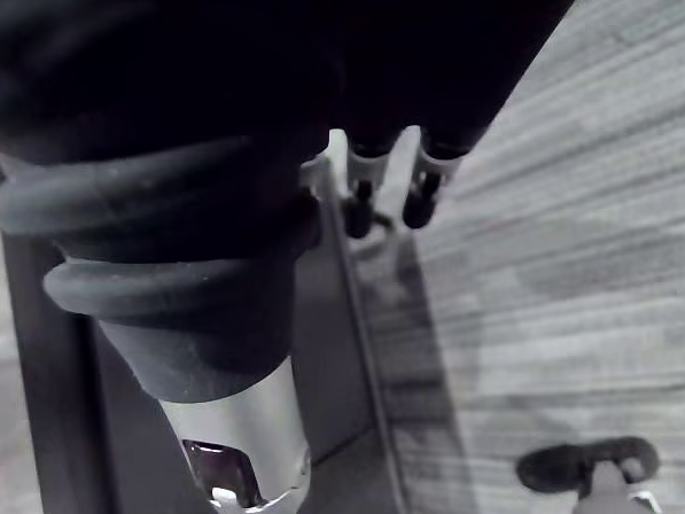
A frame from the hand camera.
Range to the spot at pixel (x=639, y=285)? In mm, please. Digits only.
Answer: 479
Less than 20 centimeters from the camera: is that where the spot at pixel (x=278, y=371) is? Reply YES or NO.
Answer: YES.
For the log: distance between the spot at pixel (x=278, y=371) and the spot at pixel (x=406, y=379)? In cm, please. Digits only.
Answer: 61.3
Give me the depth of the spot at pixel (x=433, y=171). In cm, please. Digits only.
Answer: 14.2
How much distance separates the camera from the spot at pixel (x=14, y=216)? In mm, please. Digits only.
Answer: 61
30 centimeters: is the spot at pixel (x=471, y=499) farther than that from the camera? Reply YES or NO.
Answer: YES.
